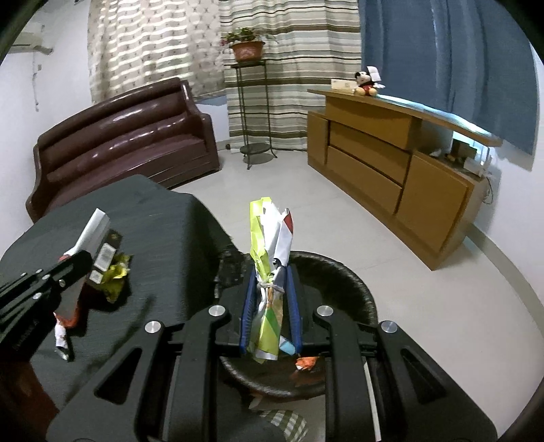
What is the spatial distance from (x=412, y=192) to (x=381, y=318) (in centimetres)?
57.3

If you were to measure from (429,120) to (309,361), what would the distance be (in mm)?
868

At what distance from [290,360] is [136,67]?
8.301 ft

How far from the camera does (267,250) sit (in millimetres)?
108

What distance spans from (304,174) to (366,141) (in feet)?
2.26

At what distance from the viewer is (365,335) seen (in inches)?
2.64

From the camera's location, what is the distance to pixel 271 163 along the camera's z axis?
73.46 inches

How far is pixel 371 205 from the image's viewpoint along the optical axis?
116.5 centimetres

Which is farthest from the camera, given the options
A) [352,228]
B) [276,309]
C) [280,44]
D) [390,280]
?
[280,44]

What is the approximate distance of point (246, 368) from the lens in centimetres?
21.9

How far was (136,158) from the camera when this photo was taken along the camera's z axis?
1.46 meters

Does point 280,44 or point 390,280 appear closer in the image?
point 390,280

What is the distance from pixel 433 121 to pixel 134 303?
96.7 centimetres

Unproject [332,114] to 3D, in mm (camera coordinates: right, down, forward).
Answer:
(368, -663, 1155)

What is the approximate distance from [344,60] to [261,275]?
2002mm

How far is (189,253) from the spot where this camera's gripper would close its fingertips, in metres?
0.15

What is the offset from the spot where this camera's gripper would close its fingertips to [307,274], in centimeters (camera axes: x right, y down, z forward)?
(5.9, 5.6, 22.3)

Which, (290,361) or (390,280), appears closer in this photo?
(290,361)

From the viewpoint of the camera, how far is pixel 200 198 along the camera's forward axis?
4.871 ft

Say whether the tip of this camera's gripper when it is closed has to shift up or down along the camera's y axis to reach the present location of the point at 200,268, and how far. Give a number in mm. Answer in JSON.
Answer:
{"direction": "down", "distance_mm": 28}

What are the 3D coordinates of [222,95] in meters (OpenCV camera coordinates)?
(-0.537, -1.336, 1.915)

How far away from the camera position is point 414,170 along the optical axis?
0.76 m

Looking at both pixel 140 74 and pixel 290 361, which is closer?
pixel 290 361

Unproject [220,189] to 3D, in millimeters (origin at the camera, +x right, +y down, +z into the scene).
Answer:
(-406, -241, 1575)

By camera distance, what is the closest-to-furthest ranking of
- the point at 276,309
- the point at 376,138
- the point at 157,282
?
the point at 276,309, the point at 157,282, the point at 376,138

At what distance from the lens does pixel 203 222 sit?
13.32 inches

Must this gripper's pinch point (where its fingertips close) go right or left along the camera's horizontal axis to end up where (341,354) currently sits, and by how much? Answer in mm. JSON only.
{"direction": "right", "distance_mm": 21}
